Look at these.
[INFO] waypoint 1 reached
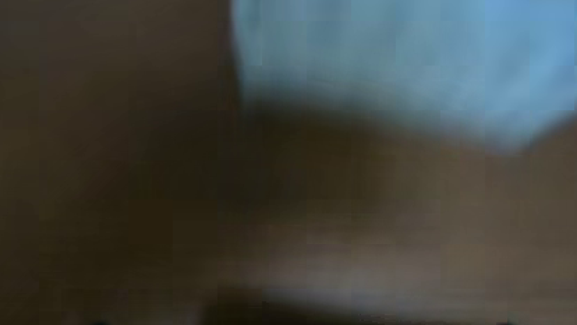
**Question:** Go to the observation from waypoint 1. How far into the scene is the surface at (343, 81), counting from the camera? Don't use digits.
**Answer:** twenty-nine centimetres

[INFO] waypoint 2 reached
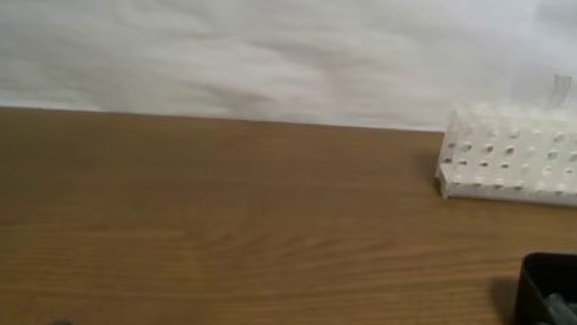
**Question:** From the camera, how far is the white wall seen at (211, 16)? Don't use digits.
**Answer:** fifty-eight centimetres

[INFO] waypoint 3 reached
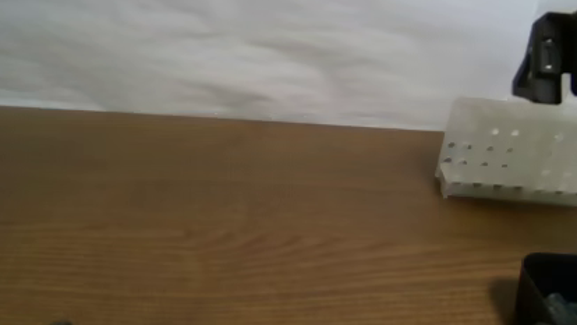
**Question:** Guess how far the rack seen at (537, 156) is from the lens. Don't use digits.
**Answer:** forty-five centimetres

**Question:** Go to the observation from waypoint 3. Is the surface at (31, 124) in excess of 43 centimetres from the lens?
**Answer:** yes

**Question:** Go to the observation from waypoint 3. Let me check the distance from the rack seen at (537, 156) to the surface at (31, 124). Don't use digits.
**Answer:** sixty centimetres

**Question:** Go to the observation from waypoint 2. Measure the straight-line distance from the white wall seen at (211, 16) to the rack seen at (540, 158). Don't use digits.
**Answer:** forty-one centimetres

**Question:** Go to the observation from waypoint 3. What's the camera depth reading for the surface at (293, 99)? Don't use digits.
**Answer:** sixty-two centimetres

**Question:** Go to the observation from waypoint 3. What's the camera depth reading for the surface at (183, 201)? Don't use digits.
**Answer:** forty-five centimetres

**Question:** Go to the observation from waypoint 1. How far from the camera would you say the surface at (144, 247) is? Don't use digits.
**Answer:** twenty-seven centimetres

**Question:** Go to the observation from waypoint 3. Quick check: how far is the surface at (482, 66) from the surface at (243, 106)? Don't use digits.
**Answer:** thirty-two centimetres

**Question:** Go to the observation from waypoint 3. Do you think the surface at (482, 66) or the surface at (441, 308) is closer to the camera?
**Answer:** the surface at (441, 308)

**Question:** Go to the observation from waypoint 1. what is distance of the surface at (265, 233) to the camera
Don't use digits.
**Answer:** twenty-seven centimetres

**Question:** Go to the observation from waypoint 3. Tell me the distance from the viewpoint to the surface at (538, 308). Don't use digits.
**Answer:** twenty-nine centimetres

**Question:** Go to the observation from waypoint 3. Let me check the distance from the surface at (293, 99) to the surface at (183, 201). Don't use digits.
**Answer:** twenty-four centimetres

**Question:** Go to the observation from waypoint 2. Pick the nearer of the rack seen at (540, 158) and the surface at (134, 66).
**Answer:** the rack seen at (540, 158)

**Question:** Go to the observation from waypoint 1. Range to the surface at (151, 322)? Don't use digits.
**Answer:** twenty-six centimetres

